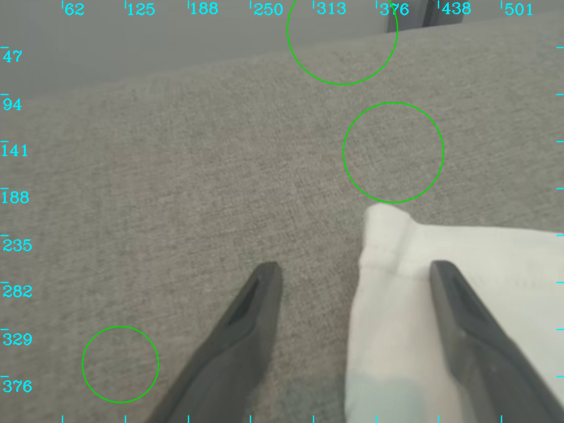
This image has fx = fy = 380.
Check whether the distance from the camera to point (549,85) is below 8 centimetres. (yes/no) No
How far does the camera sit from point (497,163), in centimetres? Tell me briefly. Somewhere near 11.9 centimetres.
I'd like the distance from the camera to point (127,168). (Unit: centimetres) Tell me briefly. 13.2 centimetres, roughly.
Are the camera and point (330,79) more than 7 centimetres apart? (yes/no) Yes
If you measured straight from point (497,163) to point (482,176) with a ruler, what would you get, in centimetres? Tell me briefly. Best guess: 0.9 centimetres.
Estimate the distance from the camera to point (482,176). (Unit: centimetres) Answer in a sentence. It's about 11.6 centimetres away.
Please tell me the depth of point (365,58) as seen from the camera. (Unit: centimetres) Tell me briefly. Depth: 16.4 centimetres.
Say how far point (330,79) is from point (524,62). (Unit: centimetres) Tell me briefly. Somewhere around 9.1 centimetres.
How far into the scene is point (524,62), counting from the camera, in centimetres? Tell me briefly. Maybe 15.7 centimetres.
